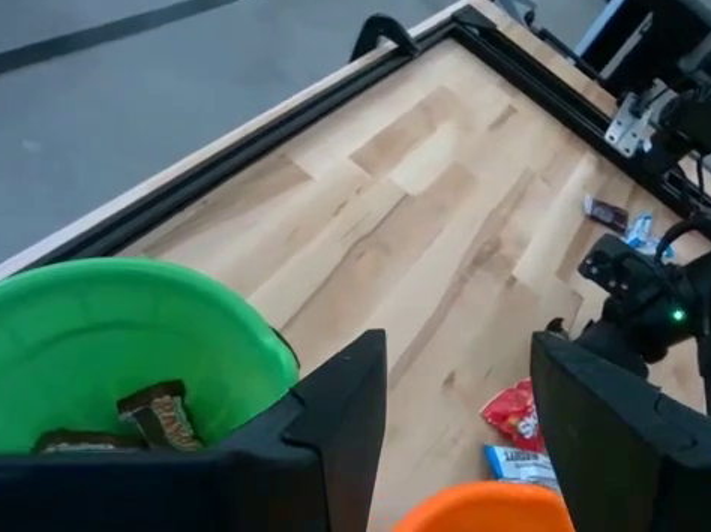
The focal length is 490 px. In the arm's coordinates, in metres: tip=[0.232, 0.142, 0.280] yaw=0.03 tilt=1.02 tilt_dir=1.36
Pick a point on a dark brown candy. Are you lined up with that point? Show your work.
Dark brown candy: at (60, 441)
Spot straight below the gripper: (281, 526)
Offset right in the picture ≈ -0.138 m
Offset up in the picture ≈ 0.032 m
Picture right, in the arm's axes = (cos(yaw), sin(yaw)) = (cos(0.03), sin(0.03)) = (1.000, 0.030)
Picture up, in the arm's axes = (-sin(yaw), cos(yaw)) = (-0.030, 1.000)
Move = offset right · picture right + offset up · picture up = -0.138 · (1.000, 0.030) + 0.032 · (-0.030, 1.000) = (-0.139, 0.028) m
Goal = tip + move = (0.232, 0.142) + (-0.139, 0.028) = (0.093, 0.170) m
Distance to move = √((-0.139)² + 0.028²) = 0.142 m
Lined up (within 0.02 m)? 0.142 ≥ 0.02, so no
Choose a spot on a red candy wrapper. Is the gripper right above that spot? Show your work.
Red candy wrapper: at (507, 411)
Spot straight below the gripper: (281, 526)
Offset right in the picture ≈ 0.183 m
Offset up in the picture ≈ 0.100 m
Picture right, in the arm's axes = (cos(yaw), sin(yaw)) = (cos(0.03), sin(0.03)) = (1.000, 0.030)
Picture up, in the arm's axes = (-sin(yaw), cos(yaw)) = (-0.030, 1.000)
Move = offset right · picture right + offset up · picture up = 0.183 · (1.000, 0.030) + 0.100 · (-0.030, 1.000) = (0.180, 0.105) m
Goal = tip + move = (0.232, 0.142) + (0.180, 0.105) = (0.412, 0.247) m
Distance to move = √(0.180² + 0.105²) = 0.208 m
Lined up (within 0.02 m)? 0.208 ≥ 0.02, so no
